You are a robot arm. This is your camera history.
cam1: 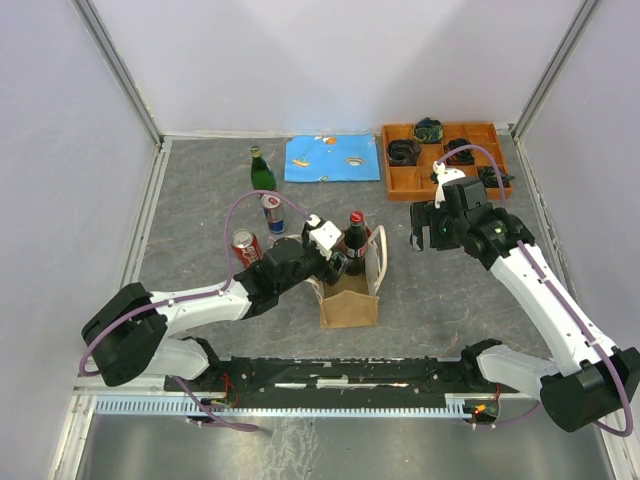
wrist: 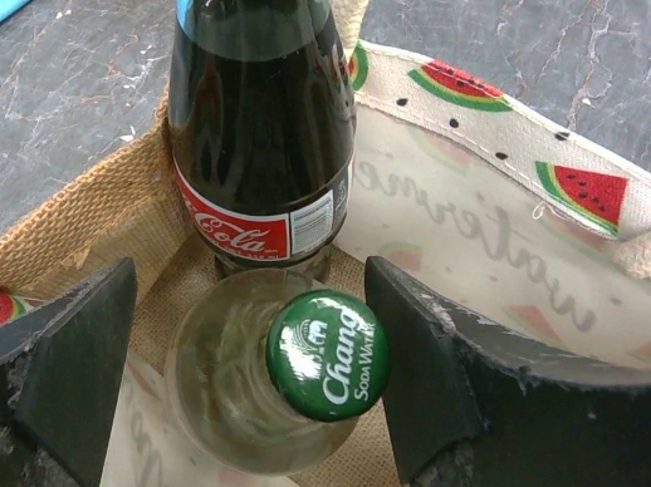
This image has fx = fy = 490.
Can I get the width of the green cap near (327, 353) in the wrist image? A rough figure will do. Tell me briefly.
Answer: Around 1 in, I'd say.
